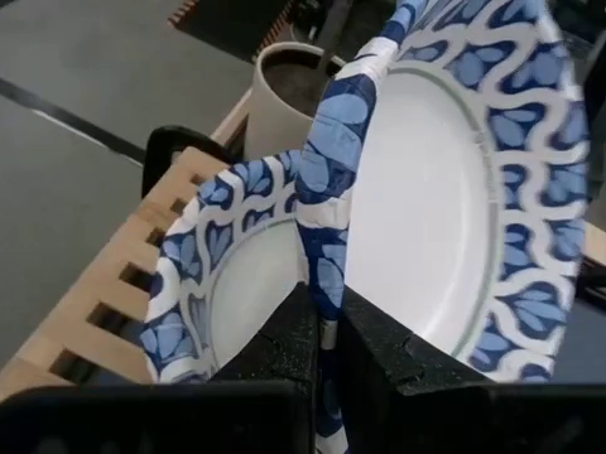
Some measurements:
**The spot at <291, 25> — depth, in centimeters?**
The depth is 251.2 centimeters.

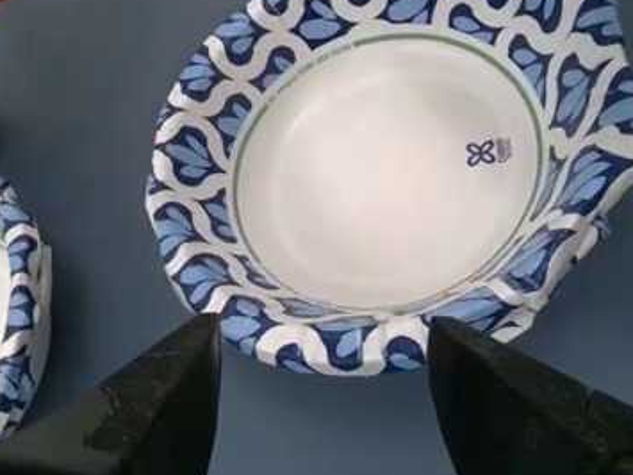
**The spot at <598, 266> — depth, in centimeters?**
The depth is 21.8 centimeters.

